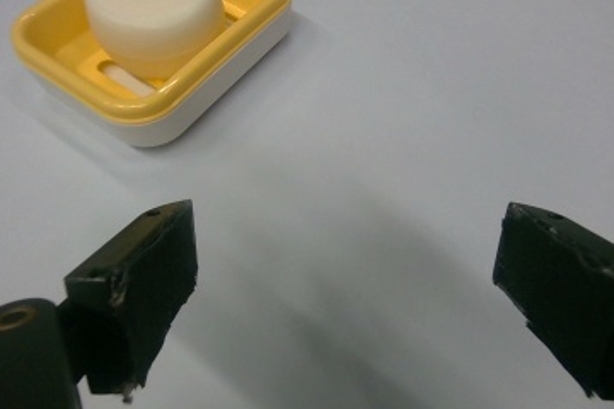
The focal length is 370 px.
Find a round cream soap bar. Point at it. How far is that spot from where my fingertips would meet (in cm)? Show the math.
Where the fingertips would meet: at (337, 232), depth ≈ 11.2 cm
Round cream soap bar: at (150, 33), depth ≈ 17.1 cm
Ahead = object depth − fingertip depth = 17.1 − 11.2 = 5.9 cm
Right of the fingertips ≈ -8.2 cm
Down from the fingertips ≈ -8.8 cm
Straight-line distance = √(ahead² + right² + down²) = √(5.9² + (-8.2)² + (-8.8)²) = 13.4 cm
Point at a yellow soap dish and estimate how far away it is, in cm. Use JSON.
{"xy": [149, 109], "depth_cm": 16.4}
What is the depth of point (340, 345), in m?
0.158
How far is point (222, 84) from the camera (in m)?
0.194
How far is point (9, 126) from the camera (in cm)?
19.4
